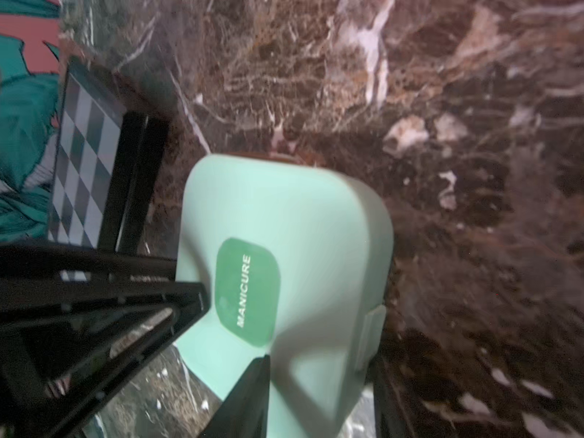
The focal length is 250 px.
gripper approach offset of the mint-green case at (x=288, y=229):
2 cm.
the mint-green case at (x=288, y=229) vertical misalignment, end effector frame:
5 cm up.
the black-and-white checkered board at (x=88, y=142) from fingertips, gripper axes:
19 cm to the left / 5 cm up / 15 cm forward.
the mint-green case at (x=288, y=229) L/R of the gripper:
Left.
